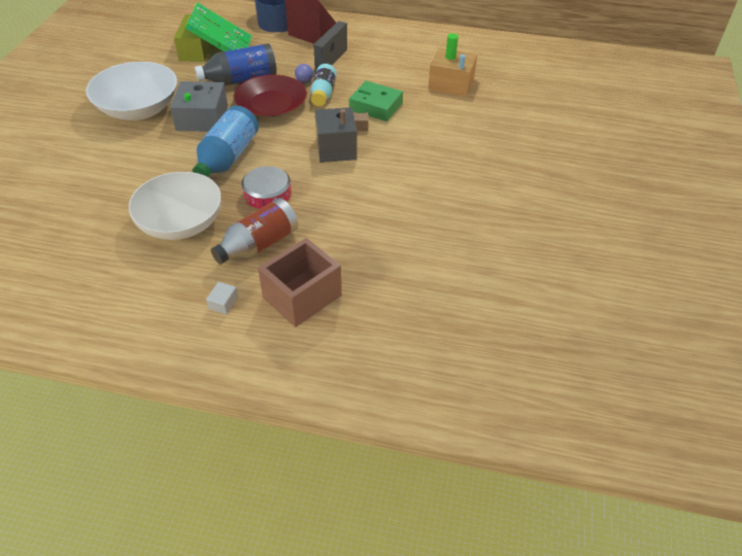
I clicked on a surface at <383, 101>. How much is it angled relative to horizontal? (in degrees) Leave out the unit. 0
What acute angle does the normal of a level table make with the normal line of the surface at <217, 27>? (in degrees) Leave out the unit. 34
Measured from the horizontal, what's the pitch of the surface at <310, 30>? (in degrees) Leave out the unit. 90
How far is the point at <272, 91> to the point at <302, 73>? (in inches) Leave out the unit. 2.9
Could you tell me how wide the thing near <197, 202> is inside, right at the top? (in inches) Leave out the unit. 5.8
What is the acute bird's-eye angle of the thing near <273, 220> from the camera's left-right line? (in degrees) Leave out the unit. 44
